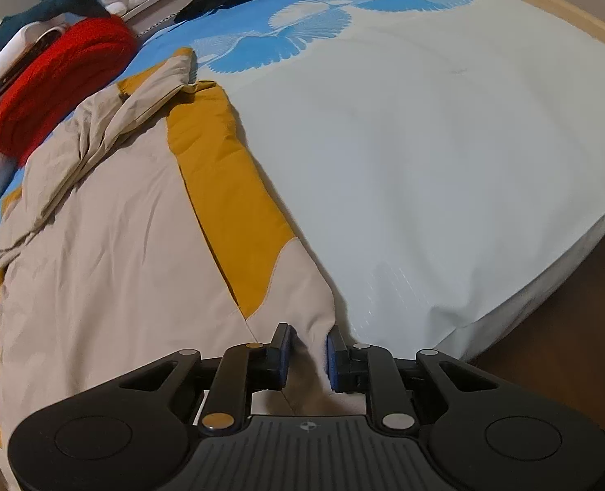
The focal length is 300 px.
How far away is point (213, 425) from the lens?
5.3 cm

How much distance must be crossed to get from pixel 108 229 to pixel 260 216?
19.0 centimetres

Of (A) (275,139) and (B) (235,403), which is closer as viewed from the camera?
(B) (235,403)

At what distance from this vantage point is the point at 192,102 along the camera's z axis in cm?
36.8

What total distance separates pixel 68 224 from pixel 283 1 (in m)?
0.711

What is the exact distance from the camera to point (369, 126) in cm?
26.7

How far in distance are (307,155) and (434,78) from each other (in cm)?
17.5

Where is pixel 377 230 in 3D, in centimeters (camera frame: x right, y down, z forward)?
(5.2, -1.1, 21.0)

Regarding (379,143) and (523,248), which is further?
(379,143)

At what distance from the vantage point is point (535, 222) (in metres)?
0.176

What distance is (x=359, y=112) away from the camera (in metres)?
0.280

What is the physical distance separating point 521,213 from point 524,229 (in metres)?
0.014

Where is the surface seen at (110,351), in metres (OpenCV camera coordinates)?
(-0.166, 0.089, 0.215)

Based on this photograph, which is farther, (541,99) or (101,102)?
(101,102)

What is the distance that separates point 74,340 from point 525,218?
0.405 m

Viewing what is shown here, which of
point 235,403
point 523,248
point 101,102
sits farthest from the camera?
point 101,102

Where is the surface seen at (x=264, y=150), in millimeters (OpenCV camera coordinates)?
(-37, -94, 291)

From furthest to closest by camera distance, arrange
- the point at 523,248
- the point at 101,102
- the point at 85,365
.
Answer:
1. the point at 101,102
2. the point at 85,365
3. the point at 523,248

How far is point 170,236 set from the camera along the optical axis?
24.6cm

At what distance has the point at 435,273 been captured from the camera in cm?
18.2

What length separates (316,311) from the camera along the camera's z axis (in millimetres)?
155

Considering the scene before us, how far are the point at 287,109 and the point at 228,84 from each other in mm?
150

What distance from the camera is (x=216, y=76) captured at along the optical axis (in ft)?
1.412
